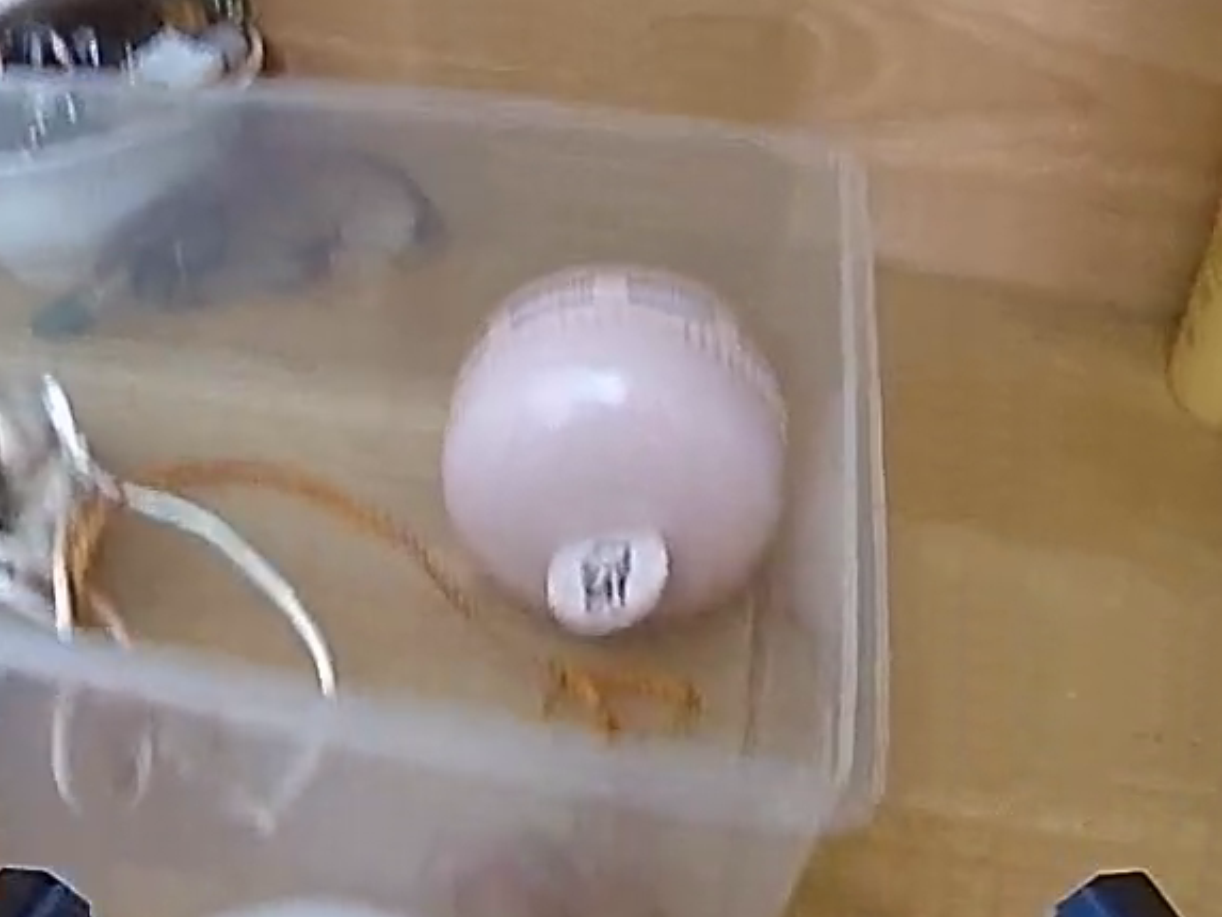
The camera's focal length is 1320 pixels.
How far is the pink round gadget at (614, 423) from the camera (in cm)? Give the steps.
Actual span ~ 6.3 cm
Opposite edges: (614, 267), (614, 634)
Apparent span = 634 - 267 = 367 px
Depth = focal length * actual span / apparent span = 1320 * 6.3 / 367 = 22.7 cm
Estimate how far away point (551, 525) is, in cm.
22.2
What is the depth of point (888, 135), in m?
0.340
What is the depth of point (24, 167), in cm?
28.4
